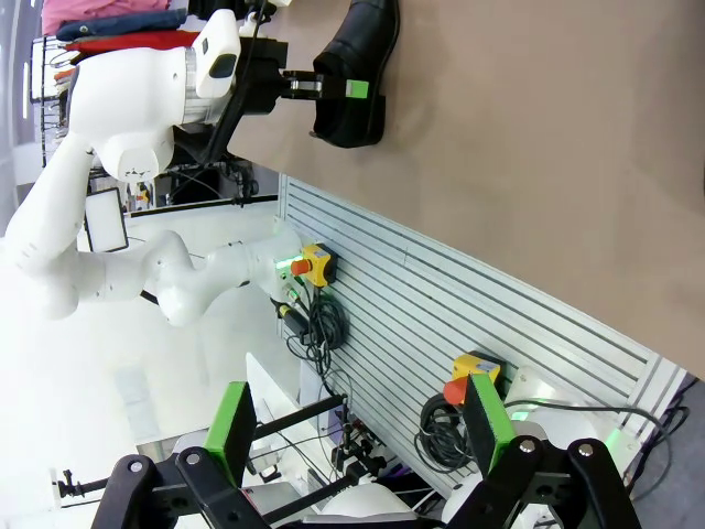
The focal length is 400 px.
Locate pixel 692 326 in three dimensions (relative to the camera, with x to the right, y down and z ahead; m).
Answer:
(0.317, 0.051, 0.275)

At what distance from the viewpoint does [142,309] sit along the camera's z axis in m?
1.208

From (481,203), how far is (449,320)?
309mm

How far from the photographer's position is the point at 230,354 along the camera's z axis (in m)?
1.412

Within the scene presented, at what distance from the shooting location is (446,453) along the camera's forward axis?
0.727 meters

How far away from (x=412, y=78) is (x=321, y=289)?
642 millimetres

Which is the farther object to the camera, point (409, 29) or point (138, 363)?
point (138, 363)

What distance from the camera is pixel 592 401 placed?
49.7 centimetres

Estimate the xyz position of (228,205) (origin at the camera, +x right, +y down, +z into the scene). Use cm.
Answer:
(-41.7, -22.2, 129.0)

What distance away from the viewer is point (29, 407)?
1.017 m

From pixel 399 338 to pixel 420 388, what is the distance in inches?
4.50

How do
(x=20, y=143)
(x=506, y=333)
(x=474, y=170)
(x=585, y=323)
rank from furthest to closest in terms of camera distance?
(x=20, y=143), (x=506, y=333), (x=585, y=323), (x=474, y=170)

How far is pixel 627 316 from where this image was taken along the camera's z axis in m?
0.331

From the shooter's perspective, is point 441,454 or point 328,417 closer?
point 441,454

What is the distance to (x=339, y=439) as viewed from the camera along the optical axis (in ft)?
3.338

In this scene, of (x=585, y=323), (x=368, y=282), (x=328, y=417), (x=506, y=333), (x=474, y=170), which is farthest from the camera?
(x=328, y=417)

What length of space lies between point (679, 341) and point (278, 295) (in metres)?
0.932

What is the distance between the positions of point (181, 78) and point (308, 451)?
1055 millimetres

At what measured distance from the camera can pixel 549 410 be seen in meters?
0.534

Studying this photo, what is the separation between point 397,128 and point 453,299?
0.317m

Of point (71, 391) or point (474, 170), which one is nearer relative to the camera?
point (474, 170)

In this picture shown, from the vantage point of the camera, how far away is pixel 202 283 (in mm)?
878

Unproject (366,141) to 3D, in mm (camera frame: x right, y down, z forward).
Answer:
(19, -182, 541)
